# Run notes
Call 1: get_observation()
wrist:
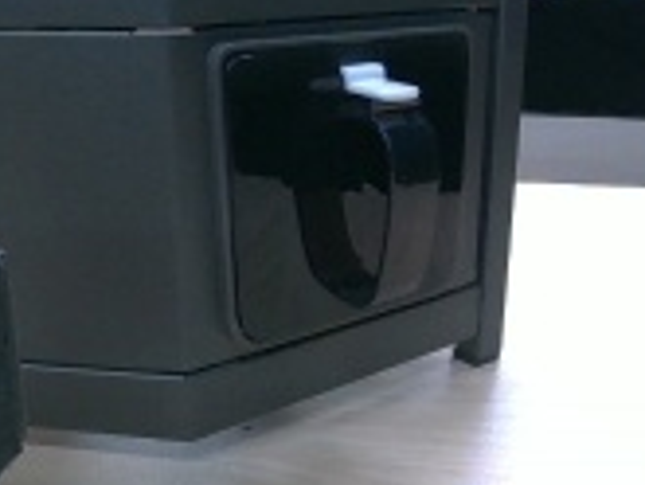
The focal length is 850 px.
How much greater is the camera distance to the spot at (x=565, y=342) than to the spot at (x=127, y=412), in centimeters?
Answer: 9.5
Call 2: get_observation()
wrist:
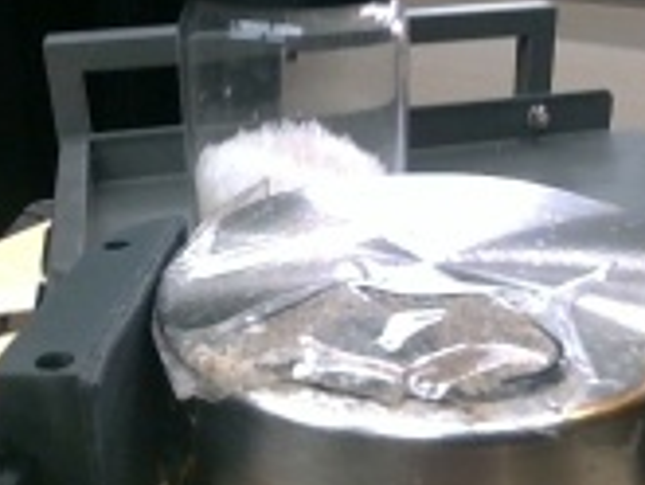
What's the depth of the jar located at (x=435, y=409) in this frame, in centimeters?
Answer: 6.7
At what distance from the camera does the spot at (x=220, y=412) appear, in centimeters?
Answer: 7.2
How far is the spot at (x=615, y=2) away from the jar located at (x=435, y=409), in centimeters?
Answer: 158.6
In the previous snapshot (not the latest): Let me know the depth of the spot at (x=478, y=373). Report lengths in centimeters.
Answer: 27.4
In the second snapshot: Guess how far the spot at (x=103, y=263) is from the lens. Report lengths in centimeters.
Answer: 9.2
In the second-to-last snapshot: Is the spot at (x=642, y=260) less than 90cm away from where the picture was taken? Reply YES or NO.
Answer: YES
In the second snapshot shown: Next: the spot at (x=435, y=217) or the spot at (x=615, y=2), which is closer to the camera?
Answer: spot at (x=435, y=217)
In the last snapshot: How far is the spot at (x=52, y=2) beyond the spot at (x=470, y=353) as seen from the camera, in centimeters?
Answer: 155.2
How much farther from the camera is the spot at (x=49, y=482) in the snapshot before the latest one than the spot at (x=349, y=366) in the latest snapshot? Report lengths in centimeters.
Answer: 14.3
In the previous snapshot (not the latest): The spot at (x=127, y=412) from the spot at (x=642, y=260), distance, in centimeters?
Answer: 26.6
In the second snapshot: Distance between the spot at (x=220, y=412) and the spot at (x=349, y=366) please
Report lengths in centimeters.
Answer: 1.2
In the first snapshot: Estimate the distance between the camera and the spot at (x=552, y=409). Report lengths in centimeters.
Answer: 25.2
